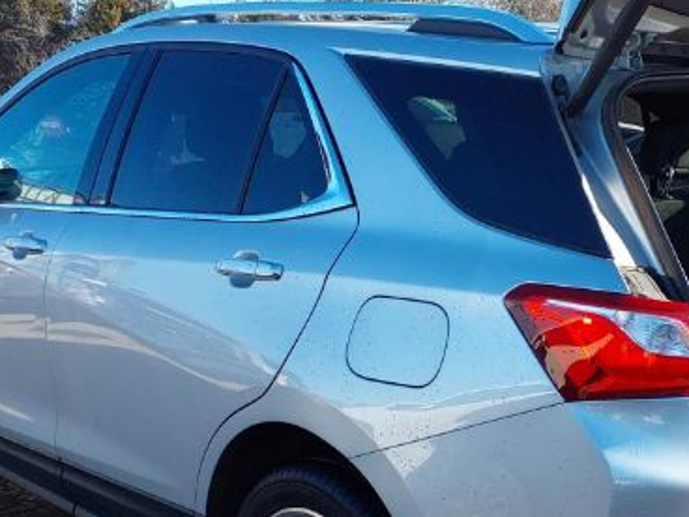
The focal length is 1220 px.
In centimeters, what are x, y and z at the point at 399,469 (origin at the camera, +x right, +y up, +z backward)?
(11, -43, -249)

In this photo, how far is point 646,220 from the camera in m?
2.47

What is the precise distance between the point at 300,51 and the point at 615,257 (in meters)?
1.15

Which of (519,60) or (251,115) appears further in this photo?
(251,115)

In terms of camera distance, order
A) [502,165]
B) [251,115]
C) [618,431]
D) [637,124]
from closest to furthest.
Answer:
[618,431] → [502,165] → [251,115] → [637,124]

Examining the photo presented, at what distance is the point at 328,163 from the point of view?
295cm

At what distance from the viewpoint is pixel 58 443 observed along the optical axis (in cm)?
383

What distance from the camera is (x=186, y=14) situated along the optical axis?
12.7ft

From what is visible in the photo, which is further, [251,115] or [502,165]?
[251,115]

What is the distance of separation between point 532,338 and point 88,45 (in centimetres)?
237

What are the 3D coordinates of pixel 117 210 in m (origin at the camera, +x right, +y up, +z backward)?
(-0.64, 0.13, -3.63)

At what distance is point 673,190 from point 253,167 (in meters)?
1.71

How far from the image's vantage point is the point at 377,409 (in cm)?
255

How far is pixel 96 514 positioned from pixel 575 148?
6.40 feet

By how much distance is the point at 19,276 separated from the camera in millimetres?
3959

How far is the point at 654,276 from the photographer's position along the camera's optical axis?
237cm

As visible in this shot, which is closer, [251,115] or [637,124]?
[251,115]

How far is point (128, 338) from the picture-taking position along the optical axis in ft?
11.1

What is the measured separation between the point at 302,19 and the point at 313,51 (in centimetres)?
28

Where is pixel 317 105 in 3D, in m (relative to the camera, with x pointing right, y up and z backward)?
(-0.06, 0.37, -3.03)

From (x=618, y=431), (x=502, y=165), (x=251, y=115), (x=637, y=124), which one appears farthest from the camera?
(x=637, y=124)

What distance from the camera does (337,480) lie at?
8.96ft

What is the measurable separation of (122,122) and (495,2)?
29991 mm
